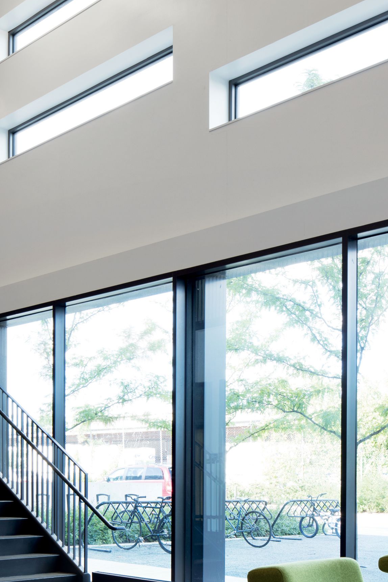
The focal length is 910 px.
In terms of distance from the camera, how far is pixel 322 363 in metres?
7.36

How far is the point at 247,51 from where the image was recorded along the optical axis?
26.2 feet

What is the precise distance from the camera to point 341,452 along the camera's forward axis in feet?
23.1

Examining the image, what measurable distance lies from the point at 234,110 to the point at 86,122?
2081 millimetres

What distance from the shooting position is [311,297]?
7.49 metres

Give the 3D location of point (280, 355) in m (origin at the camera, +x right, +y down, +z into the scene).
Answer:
(0.73, 0.55, 7.72)

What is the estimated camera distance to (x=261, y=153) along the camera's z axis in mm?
7756

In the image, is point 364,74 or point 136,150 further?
point 136,150

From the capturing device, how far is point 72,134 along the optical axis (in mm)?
10070

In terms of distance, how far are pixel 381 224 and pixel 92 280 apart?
3623 mm

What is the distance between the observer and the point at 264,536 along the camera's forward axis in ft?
25.2

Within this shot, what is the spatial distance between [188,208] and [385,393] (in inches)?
104

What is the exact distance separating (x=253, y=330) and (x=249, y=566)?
2.04 m

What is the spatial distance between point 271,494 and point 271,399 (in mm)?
807

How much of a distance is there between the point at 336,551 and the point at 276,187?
9.71ft

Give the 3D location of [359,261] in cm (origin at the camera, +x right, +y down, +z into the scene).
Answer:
(128, -22, 715)

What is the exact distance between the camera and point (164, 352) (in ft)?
29.0

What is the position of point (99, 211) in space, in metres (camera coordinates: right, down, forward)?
(-0.99, -0.83, 9.55)

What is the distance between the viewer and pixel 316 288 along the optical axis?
7453 millimetres

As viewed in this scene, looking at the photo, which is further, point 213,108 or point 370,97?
point 213,108
